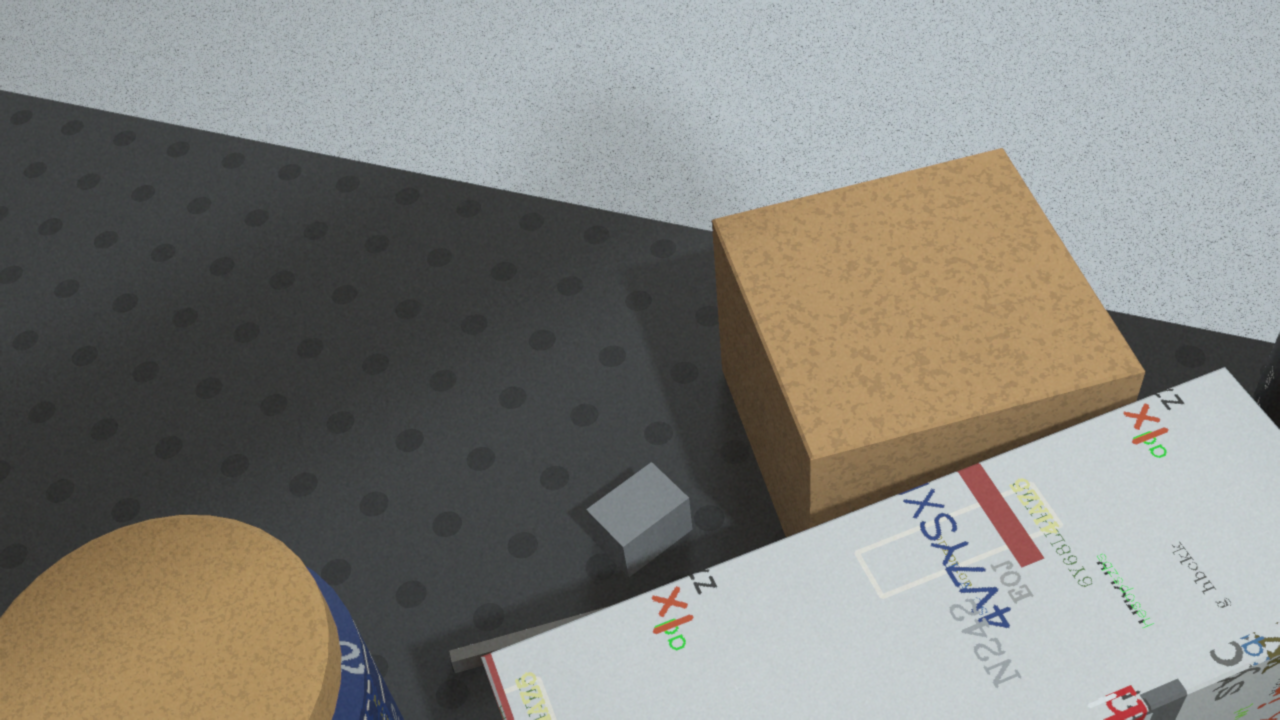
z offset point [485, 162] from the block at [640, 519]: 116.4 centimetres
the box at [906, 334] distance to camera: 38.3 centimetres
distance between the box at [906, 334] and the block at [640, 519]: 9.8 centimetres
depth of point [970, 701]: 31.3 centimetres
